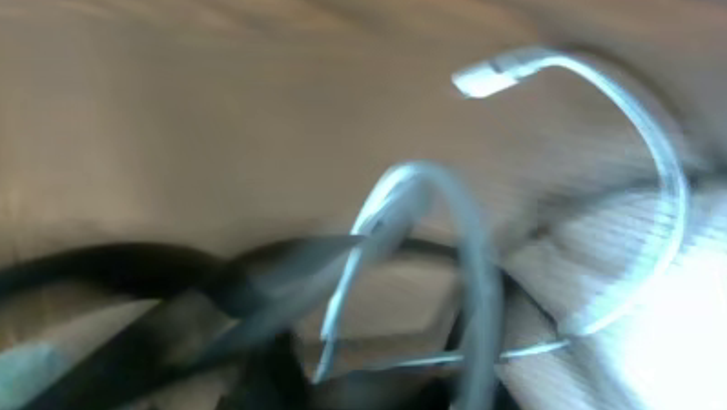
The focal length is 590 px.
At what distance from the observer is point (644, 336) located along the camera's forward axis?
198 mm

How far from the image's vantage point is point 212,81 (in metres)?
0.343

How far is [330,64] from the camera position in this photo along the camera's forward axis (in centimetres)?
26.9

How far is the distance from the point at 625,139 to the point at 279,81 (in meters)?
0.174

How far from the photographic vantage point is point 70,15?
0.464 meters

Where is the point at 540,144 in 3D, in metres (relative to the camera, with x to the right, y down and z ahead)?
(0.061, -0.021, 0.206)

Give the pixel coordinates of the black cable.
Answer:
(64, 266)

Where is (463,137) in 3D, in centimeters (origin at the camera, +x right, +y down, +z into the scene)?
(3.8, -2.6, 22.8)

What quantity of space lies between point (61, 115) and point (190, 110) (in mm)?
243

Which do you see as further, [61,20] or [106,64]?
[61,20]

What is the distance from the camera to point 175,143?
39.4 cm

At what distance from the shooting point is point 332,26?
0.856 feet

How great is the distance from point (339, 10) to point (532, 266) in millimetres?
135

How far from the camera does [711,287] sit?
17.9 cm

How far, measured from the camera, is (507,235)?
0.227m

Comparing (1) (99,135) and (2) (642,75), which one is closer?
(2) (642,75)

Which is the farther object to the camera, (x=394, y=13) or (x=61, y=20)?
(x=61, y=20)

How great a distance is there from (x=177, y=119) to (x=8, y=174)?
47.5 cm

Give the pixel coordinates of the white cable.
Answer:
(472, 257)
